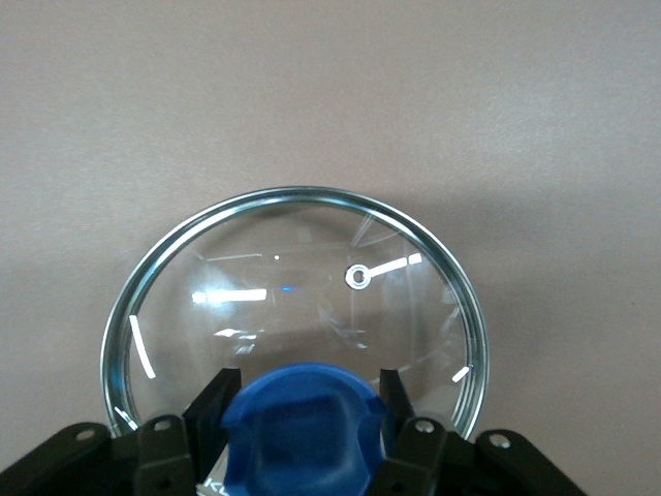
Check if the spot at pixel (x=515, y=360) is closer to camera than the spot at pixel (x=306, y=25). Write 1 for yes and 0 for no. -> 0
Check if the spot at pixel (x=244, y=68) is closer to camera than the spot at pixel (x=536, y=422). Write 1 for yes and 0 for no. -> 1
From this vantage point, how far off is the spot at pixel (x=588, y=251)? Use centimeters. -> Roughly 22.1 centimetres.
what depth is the spot at pixel (x=459, y=257) at
Use centimeters. -> It's about 21.4 centimetres away.
What depth does the camera see the spot at pixel (x=100, y=395) at? Use centimeters. -> I'd estimate 20.5 centimetres.
